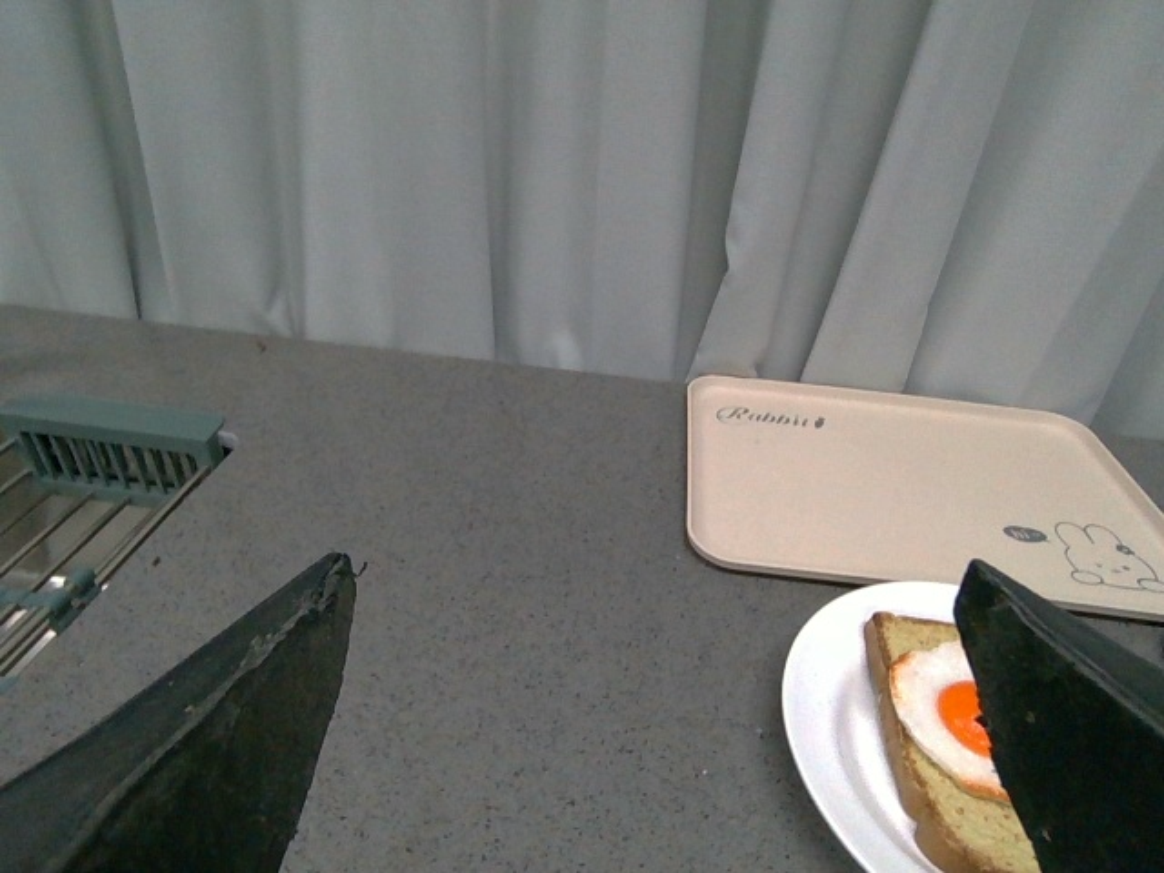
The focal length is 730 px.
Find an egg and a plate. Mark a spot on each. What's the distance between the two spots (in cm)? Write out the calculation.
Egg: at (915, 686), depth ≈ 38.1 cm
Plate: at (826, 699), depth ≈ 38.6 cm
Difference across the image ≈ 4.6 cm
Depth difference = 38.6 − 38.1 = 0.5 cm
Straight-line distance = √(difference across the image² + depth difference²) = √(4.6² + 0.5²) = 4.6 cm
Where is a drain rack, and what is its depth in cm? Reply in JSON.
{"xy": [95, 471], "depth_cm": 62.0}
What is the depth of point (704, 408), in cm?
67.9
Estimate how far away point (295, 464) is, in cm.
57.8
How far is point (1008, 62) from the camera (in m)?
0.529
